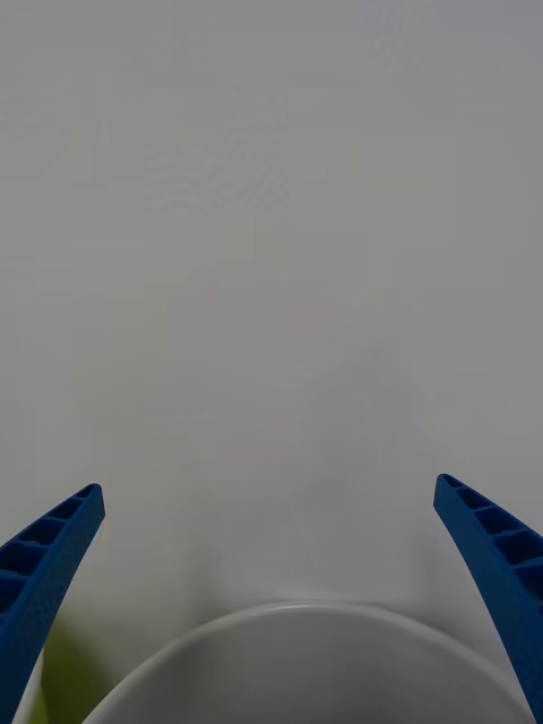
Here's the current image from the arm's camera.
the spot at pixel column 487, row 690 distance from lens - 18.8 cm
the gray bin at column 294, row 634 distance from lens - 22.6 cm
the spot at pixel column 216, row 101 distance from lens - 16.0 cm
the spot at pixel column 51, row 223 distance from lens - 18.2 cm
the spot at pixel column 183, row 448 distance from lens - 21.0 cm
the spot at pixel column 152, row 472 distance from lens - 21.7 cm
